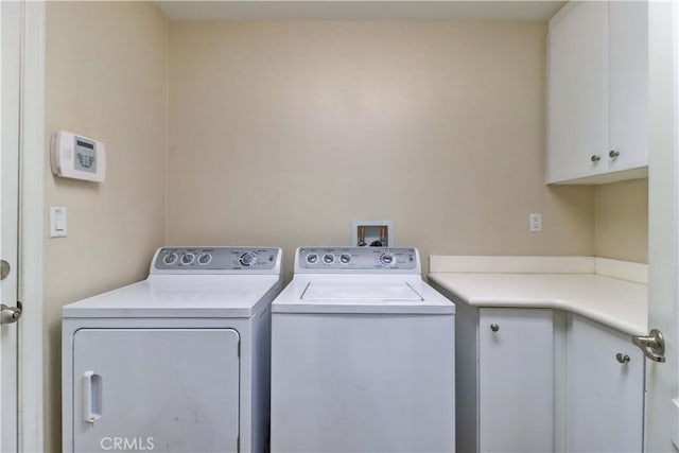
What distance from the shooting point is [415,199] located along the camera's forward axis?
81.0 inches

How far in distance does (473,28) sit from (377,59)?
2.01ft

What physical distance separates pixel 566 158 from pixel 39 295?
244cm

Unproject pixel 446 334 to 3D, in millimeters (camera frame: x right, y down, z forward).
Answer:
(379, 385, 1204)

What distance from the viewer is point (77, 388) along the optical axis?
1.12 m

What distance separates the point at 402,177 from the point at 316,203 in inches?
21.5

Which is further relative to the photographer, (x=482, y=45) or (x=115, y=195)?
(x=482, y=45)

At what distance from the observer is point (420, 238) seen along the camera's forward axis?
2.06 m

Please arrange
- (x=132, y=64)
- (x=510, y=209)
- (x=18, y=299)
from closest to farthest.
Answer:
(x=18, y=299), (x=132, y=64), (x=510, y=209)

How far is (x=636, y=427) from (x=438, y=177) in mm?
1405

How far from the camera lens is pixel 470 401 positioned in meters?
1.45

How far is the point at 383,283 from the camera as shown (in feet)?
5.58

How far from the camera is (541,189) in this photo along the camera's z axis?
204 cm

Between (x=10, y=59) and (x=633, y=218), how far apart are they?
2712 mm

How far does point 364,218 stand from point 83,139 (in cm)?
140

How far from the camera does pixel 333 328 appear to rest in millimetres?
1204

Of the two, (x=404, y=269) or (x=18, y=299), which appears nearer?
(x=18, y=299)

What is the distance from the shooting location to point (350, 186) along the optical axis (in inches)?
81.2

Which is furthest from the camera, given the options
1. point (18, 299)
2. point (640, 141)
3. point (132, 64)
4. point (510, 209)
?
point (510, 209)

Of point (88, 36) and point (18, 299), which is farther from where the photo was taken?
point (88, 36)

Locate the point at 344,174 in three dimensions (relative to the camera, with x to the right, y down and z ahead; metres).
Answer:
(0.03, -0.32, 2.06)

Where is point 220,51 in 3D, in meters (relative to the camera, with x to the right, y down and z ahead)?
(-0.73, -1.07, 2.07)

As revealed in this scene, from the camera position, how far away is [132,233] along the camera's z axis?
172 centimetres
